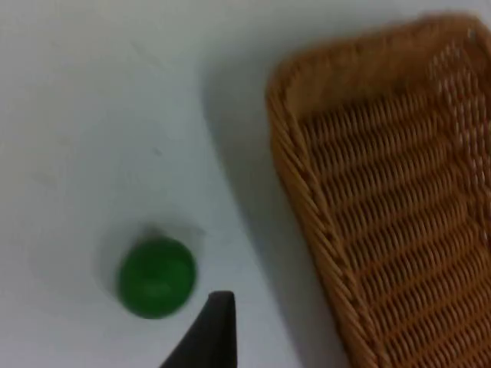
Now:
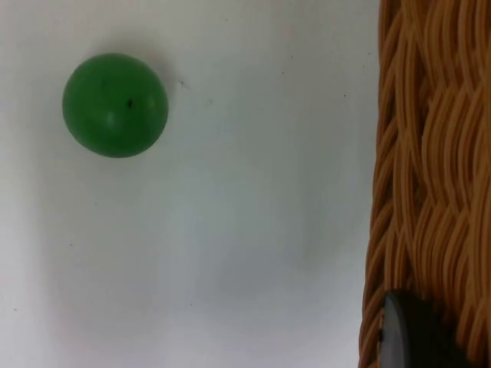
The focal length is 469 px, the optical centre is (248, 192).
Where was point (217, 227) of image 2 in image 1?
[266, 348]
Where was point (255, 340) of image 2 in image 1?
out of view
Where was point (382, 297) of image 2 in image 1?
on the gripper
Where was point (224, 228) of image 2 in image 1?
[273, 347]
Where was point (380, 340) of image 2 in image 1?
on the gripper
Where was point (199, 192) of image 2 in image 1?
[243, 321]
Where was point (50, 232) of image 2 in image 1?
out of view
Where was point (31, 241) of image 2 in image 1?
out of view
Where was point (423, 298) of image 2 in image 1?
on the gripper
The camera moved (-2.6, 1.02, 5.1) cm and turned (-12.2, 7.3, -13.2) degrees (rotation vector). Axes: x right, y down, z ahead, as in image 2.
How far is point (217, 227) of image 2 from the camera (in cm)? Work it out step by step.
Match in image 1: (266, 348)
Lens distortion: small
Without the rotation = (266, 348) rotated by (12.2, -7.3, 13.2) degrees = (183, 238)
Parallax in x = 183 − 217 = -34 px
Pixels from centre = 183 − 248 = -65 px
Depth = (focal length × move right − pixels from centre × move ahead) ÷ parallax = (469 × (-2.6) − (-65) × 5.1) ÷ (-34) = (-1219.4 − (-331.5)) ÷ (-34) = -887.9 ÷ (-34) = 26.1 cm
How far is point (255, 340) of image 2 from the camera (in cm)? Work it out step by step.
Match in image 1: out of view, so can't triangulate
Depth ≈ 29.1 cm
